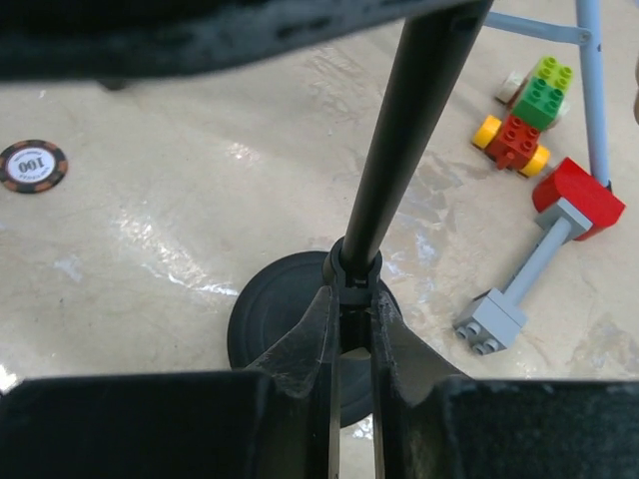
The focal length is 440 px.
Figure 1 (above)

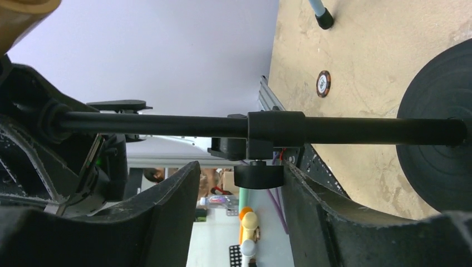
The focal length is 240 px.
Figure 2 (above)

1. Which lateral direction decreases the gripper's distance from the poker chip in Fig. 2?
right
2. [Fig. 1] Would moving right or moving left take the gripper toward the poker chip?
left
